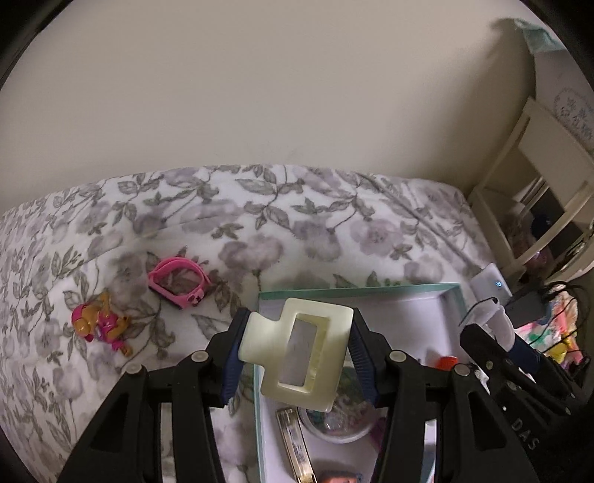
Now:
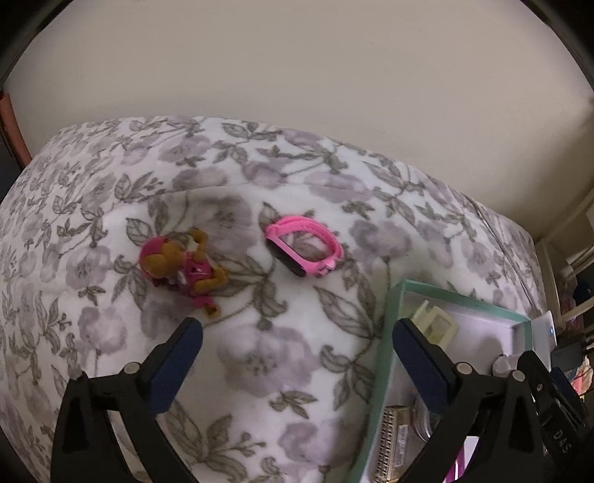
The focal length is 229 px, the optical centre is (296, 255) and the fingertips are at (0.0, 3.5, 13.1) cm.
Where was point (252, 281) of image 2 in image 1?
[147, 321]
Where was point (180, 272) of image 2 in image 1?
[96, 328]
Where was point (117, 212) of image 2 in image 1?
[56, 288]
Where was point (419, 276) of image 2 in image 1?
[295, 279]
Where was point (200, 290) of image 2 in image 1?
[111, 338]
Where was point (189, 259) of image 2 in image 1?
[100, 317]
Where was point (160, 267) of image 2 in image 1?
[83, 327]
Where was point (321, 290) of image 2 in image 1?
[198, 316]
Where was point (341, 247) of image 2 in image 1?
[207, 275]
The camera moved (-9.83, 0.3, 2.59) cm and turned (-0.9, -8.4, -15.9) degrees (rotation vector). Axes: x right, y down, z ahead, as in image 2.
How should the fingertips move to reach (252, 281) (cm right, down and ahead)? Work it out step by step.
In image 1: (147, 321)
Lens distortion: too large to triangulate
Estimated depth ≈ 18.7 cm
Right of the camera = (x - centre x) * depth / focal length = (252 - 296) * 18.7 / 229 = -3.6 cm
Down from the camera = (y - centre y) * depth / focal length = (281 - 255) * 18.7 / 229 = 2.1 cm
Offset = (right, down, depth) - fingertips = (-3.6, 2.1, 18.7) - (0.0, 3.5, 13.1) = (-3.6, -1.4, 5.6) cm
If I closed now, would that point be between the fingertips? no
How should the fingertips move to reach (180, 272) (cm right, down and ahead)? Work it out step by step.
In image 1: (96, 328)
Lens distortion: too large to triangulate
Estimated depth ≈ 15.5 cm
Right of the camera ≈ -8.6 cm
Down from the camera ≈ 1.2 cm
Offset = (right, down, depth) - fingertips = (-8.6, 1.2, 15.5) - (0.0, 3.5, 13.1) = (-8.6, -2.3, 2.4) cm
If I closed now, would that point be between the fingertips? no
